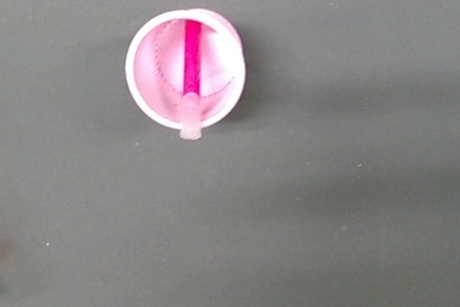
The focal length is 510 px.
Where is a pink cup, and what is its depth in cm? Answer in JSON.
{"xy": [160, 53], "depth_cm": 46.9}
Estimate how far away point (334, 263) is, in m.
0.560
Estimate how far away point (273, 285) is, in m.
0.573
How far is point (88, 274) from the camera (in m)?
0.572
